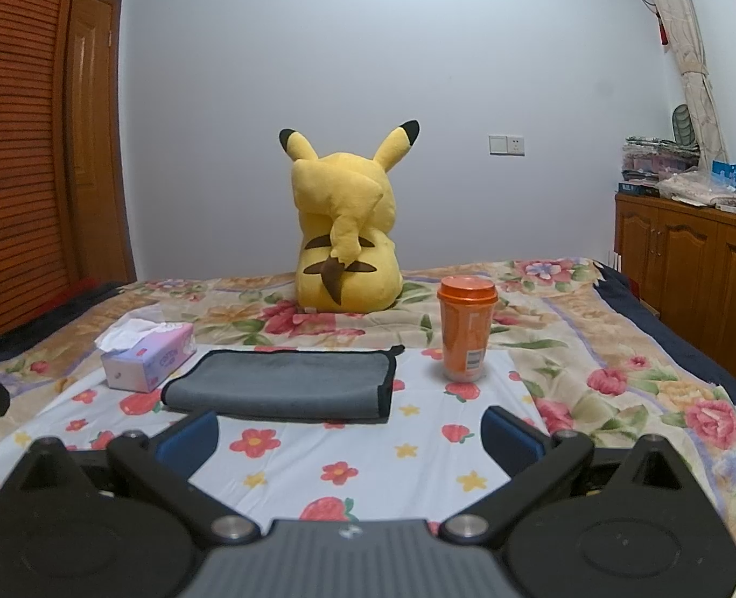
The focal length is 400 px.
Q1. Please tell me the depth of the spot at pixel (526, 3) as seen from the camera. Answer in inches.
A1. 56.9 inches

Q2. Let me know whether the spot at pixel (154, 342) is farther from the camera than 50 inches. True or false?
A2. false

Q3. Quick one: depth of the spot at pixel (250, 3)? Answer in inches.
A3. 60.2 inches

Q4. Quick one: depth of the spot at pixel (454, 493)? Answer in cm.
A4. 32.7 centimetres

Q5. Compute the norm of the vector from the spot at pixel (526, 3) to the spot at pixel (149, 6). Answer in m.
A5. 1.995 metres

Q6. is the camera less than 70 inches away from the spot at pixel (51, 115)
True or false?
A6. true

